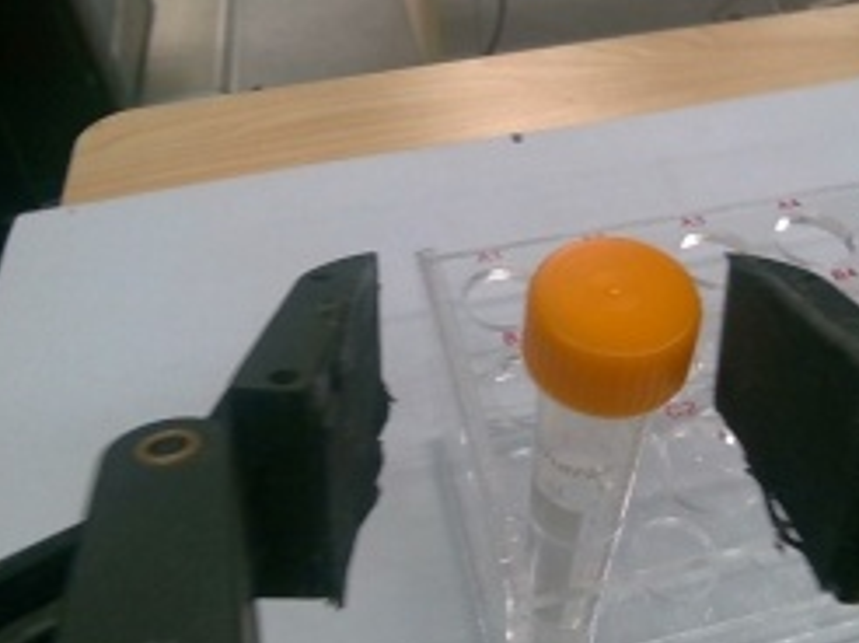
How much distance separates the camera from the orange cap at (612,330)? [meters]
0.086 m or so.
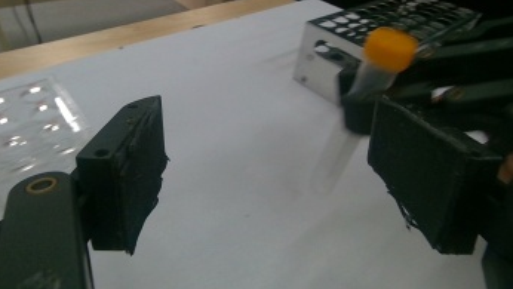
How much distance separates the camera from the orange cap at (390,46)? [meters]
0.140 m or so.
